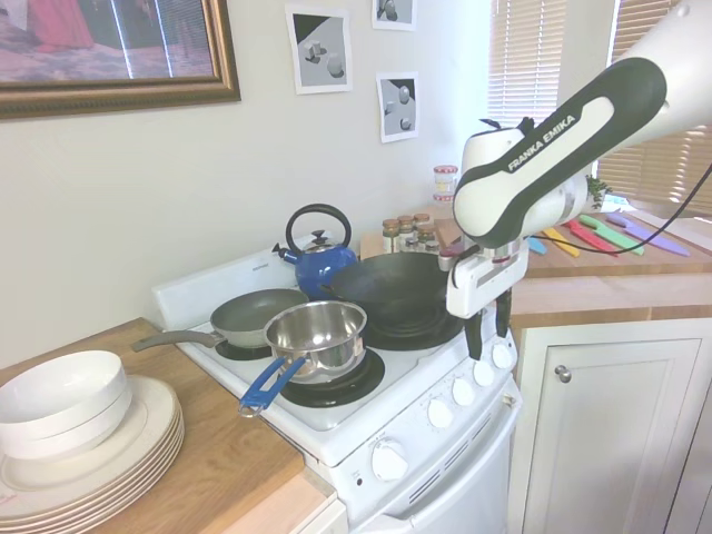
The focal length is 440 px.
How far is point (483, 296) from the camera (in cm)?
65.5
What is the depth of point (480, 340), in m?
0.690
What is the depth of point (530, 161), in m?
0.449
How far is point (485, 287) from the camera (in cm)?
65.5
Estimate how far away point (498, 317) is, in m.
0.756
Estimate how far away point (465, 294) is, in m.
0.619
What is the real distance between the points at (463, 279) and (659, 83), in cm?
32.3
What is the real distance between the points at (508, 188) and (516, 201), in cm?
1.7
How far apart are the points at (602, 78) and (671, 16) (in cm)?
6.8
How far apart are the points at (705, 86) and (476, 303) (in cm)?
36.8
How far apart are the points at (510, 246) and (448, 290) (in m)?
0.110
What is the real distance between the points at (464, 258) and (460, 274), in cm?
2.3
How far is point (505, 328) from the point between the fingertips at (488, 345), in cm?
4.4
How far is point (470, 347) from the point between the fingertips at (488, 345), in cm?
5.4
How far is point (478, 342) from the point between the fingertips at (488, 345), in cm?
6.2
